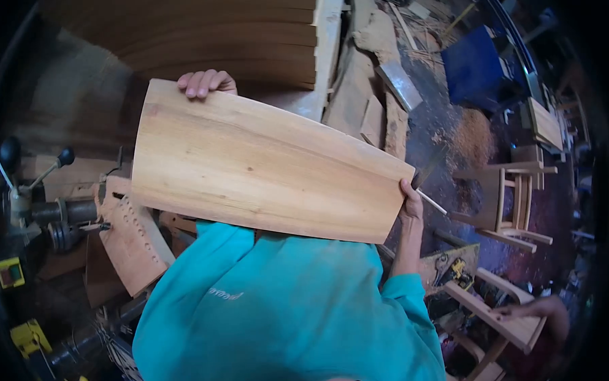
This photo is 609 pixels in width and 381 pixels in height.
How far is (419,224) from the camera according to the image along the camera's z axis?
0.439 metres

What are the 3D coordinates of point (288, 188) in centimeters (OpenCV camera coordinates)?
(-2.6, -0.3, 33.9)

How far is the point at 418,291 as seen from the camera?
38.6 cm

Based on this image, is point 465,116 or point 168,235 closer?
point 168,235

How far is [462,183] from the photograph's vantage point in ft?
4.293

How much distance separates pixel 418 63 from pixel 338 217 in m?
1.687

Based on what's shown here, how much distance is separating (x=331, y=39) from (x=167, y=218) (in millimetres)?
844

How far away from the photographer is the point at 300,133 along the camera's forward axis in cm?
31.4

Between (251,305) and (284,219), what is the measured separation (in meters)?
0.172

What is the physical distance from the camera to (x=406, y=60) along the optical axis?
131.3cm

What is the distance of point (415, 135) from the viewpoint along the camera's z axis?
4.407 ft

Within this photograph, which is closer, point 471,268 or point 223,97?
point 223,97

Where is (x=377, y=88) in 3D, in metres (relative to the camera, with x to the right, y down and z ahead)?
(0.463, -0.631, 1.131)

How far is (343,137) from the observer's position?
1.123ft

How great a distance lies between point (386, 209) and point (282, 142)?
0.884ft

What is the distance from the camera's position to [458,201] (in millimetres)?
1305

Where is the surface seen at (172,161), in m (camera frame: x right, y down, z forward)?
(-0.189, -0.044, 0.256)

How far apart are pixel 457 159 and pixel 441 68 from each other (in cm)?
79.7

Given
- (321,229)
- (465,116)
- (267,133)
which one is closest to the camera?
(267,133)

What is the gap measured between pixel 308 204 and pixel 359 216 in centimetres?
12.0

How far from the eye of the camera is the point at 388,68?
3.068 feet

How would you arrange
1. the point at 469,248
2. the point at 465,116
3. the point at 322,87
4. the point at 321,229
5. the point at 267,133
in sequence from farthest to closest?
the point at 465,116, the point at 469,248, the point at 322,87, the point at 321,229, the point at 267,133
